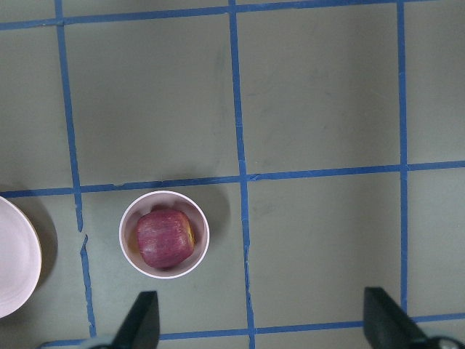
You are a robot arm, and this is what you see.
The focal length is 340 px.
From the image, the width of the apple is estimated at 0.071 meters.
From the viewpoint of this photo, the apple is 0.440 meters away.
